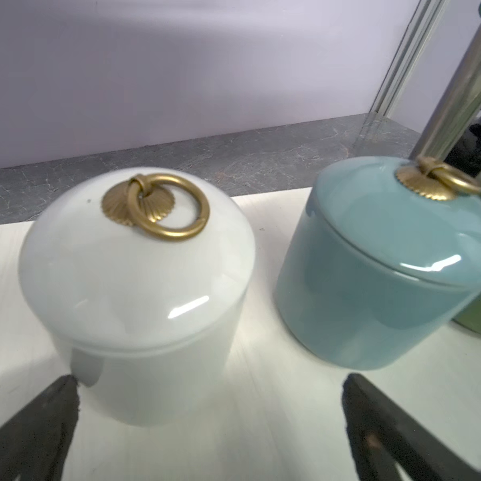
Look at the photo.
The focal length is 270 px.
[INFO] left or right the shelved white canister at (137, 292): left
